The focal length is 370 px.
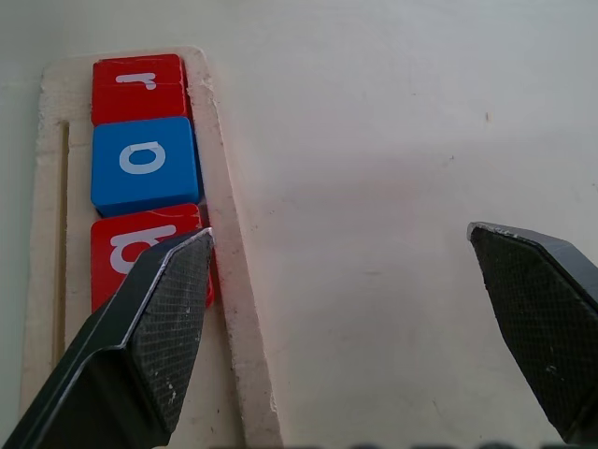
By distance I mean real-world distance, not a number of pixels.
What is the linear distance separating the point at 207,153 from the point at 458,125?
0.098 meters

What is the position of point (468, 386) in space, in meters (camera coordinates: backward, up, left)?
(-0.101, -0.045, -0.048)

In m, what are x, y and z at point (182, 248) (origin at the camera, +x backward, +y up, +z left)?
(-0.081, -0.005, 0.025)

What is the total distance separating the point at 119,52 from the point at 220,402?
0.138 meters

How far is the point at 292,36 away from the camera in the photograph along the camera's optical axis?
0.162m

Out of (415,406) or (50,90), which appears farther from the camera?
(50,90)

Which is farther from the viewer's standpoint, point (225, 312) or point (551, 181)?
point (551, 181)

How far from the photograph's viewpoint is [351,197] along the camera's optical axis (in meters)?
0.127

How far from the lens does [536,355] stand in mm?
74

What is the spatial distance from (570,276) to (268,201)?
84mm

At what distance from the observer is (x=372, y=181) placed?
5.16 inches

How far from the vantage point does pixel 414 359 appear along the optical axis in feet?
0.341

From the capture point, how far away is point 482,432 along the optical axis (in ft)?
0.317

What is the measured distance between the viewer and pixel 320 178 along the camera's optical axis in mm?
130

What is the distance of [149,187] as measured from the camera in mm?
110

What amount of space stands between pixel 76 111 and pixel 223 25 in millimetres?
75

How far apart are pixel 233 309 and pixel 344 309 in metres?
0.033

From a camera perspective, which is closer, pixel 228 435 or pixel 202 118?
pixel 228 435

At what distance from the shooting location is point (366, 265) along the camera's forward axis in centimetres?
11.6

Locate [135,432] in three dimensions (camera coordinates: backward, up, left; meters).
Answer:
(-0.063, -0.036, 0.027)
